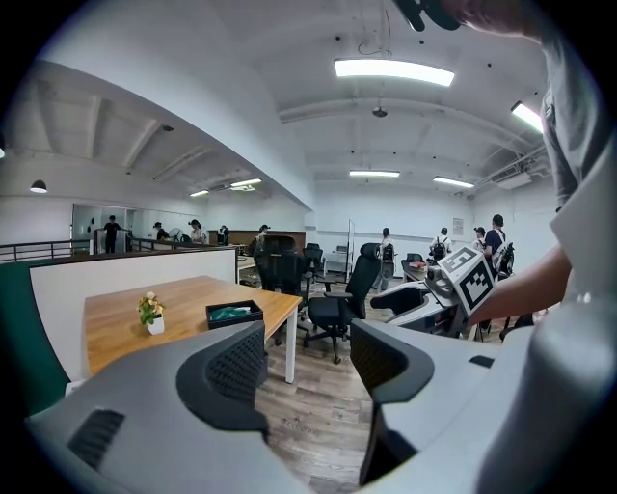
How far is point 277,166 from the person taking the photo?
96.54 inches

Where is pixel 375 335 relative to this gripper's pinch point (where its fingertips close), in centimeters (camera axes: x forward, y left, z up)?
(-4.4, -2.7, 0.8)

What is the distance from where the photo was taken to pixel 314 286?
3.575 m

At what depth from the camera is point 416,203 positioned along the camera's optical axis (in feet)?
13.068

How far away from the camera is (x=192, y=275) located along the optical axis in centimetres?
111.7

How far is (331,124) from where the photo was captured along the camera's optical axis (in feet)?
8.125

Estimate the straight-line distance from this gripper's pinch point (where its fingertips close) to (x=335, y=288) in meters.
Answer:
3.696

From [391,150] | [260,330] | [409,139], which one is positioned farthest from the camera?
[391,150]

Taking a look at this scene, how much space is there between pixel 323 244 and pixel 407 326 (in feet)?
15.415

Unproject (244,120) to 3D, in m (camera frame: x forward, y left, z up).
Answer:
(1.497, 0.873, 1.738)

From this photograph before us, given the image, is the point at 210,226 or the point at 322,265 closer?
the point at 322,265

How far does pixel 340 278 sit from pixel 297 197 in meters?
2.698

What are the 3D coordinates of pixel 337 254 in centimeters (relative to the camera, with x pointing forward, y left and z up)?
(469.1, -95.4, -20.7)

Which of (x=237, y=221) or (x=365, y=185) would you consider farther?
(x=237, y=221)

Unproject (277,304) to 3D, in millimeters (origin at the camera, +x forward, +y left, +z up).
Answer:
(812, 186, -333)

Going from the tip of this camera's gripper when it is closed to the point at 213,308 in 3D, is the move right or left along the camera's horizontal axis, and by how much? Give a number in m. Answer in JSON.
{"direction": "left", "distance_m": 0.398}

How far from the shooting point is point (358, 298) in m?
1.302

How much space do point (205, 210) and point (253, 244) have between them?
3610 millimetres

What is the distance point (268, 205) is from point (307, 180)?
1.965 metres

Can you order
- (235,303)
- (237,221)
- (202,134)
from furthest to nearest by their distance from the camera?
(237,221), (202,134), (235,303)

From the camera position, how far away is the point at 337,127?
2542 millimetres

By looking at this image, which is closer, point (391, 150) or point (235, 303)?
point (235, 303)

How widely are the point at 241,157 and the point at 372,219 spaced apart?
4.039 m

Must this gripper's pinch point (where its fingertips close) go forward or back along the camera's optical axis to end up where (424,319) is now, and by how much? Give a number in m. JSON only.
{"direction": "forward", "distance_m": 0.050}

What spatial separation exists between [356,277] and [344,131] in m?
3.085

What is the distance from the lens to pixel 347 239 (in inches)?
181.40

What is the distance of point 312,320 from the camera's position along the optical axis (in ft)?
4.179
